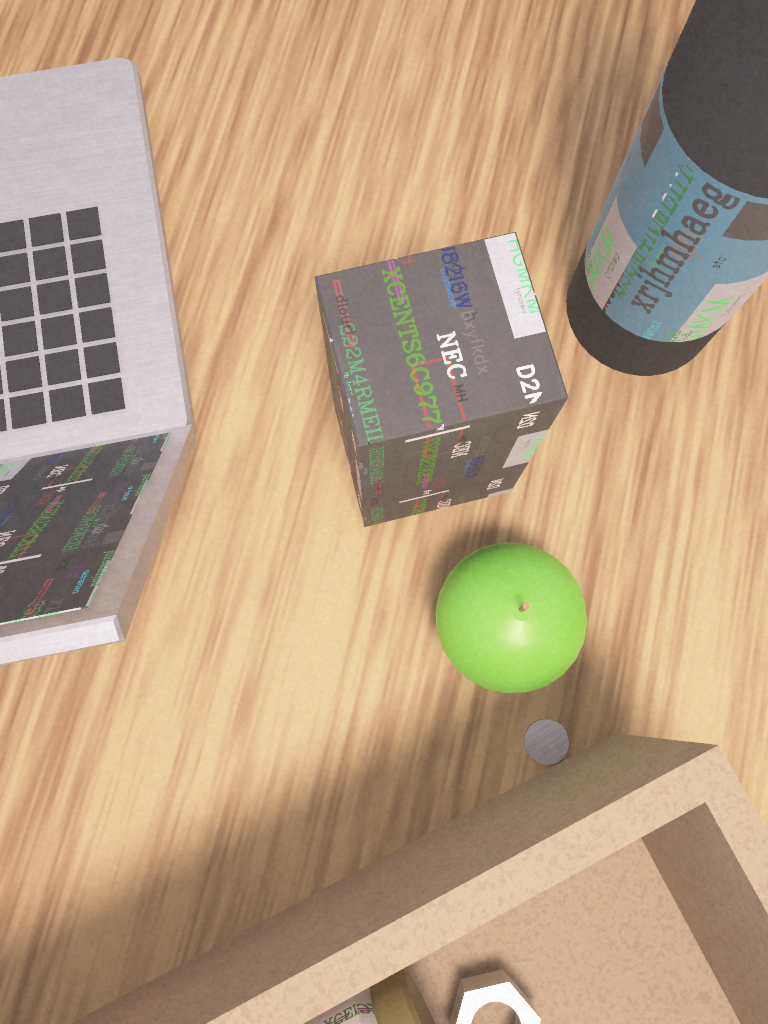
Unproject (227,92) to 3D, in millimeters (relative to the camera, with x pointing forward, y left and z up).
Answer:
(458, 86, 230)

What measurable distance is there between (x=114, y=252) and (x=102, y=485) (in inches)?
6.10

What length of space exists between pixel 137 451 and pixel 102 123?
19.5cm

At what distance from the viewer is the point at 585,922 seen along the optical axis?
0.36m

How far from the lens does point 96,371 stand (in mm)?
406

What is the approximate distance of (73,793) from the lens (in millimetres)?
374

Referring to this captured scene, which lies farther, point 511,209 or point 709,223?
point 511,209

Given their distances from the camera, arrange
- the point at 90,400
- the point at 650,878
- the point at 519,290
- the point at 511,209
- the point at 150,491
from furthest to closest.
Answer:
the point at 511,209
the point at 90,400
the point at 650,878
the point at 150,491
the point at 519,290

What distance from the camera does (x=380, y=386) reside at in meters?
0.28

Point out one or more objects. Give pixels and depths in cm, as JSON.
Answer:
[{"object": "coin", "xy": [546, 742], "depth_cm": 37.8}]

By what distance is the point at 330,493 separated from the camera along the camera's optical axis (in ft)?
1.33

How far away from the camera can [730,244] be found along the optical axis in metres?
0.30

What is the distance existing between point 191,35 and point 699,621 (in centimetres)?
41.4

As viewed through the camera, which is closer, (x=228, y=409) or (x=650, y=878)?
(x=650, y=878)

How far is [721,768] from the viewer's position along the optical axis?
0.862 ft

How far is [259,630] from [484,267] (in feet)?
0.64

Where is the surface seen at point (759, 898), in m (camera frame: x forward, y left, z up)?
(0.254, -0.114, -0.118)

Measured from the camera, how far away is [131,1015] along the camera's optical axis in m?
0.31
